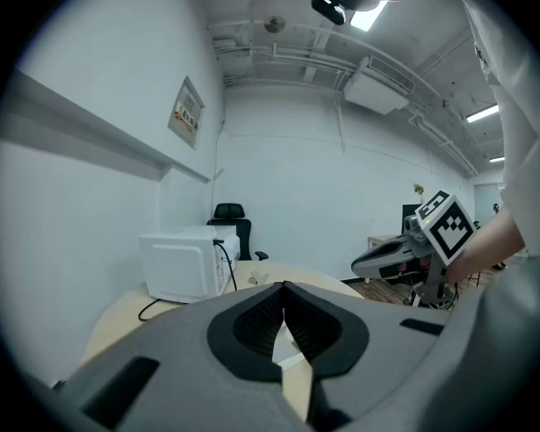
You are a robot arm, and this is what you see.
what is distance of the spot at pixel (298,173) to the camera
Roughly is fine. 162 centimeters
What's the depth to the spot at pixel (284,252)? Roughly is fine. 165 centimeters
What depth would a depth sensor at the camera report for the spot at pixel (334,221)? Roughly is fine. 166 centimeters
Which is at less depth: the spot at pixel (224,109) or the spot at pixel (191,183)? the spot at pixel (191,183)
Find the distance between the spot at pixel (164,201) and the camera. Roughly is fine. 90 centimeters
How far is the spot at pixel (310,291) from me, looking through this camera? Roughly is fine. 9 centimeters
